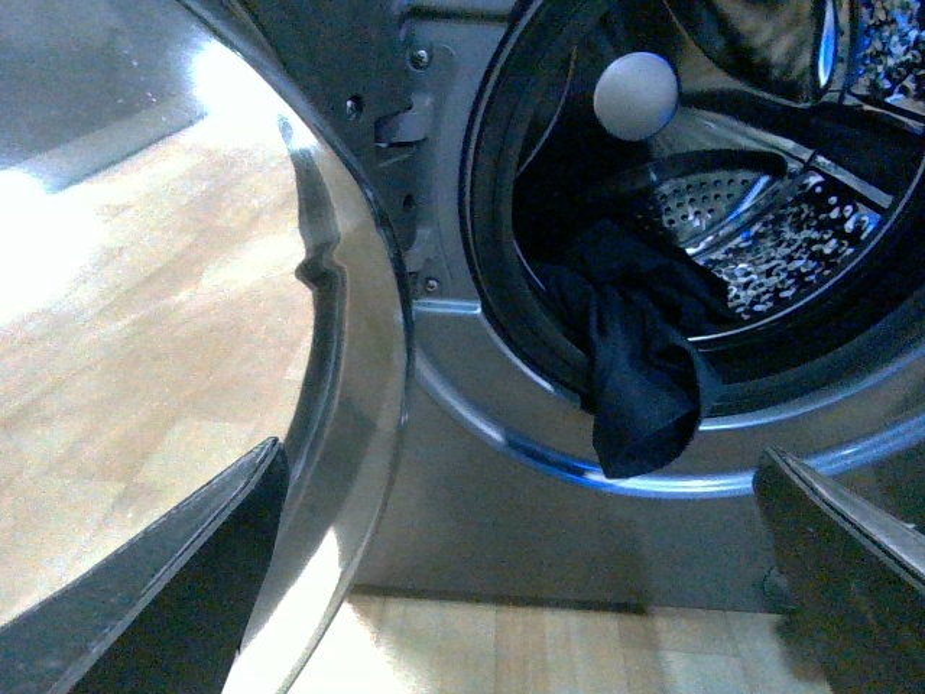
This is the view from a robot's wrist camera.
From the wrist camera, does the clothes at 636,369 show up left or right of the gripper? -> Right!
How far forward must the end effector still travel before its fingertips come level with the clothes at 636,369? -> Approximately 303 millimeters.
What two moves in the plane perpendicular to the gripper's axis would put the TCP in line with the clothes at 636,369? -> 126 millimeters to the right, 166 millimeters down.
